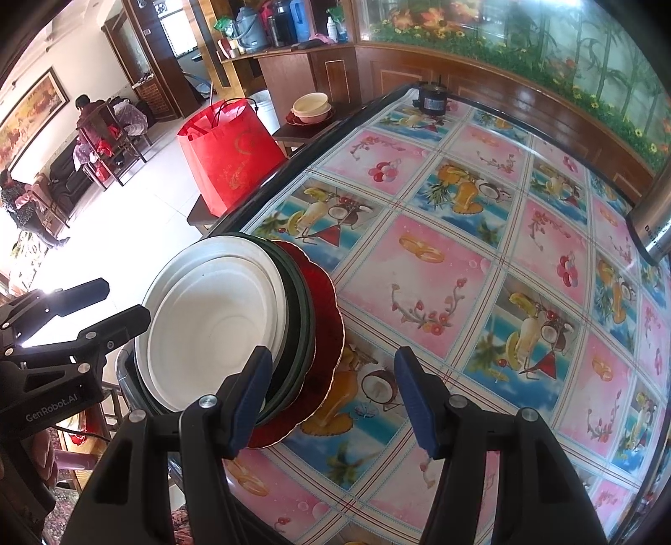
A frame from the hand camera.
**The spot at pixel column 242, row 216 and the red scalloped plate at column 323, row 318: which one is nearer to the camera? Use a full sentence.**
Of the spot at pixel column 242, row 216 and the red scalloped plate at column 323, row 318, the lower depth value goes to the red scalloped plate at column 323, row 318.

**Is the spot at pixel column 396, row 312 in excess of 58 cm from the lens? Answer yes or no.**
No.

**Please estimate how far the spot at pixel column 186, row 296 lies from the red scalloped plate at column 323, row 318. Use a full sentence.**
The spot at pixel column 186, row 296 and the red scalloped plate at column 323, row 318 sit about 12.8 cm from each other.

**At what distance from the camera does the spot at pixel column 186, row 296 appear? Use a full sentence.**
The spot at pixel column 186, row 296 is at a depth of 21.0 cm.

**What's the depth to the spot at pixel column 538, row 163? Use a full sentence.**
Measured from the camera, the spot at pixel column 538, row 163 is 31.2 cm away.

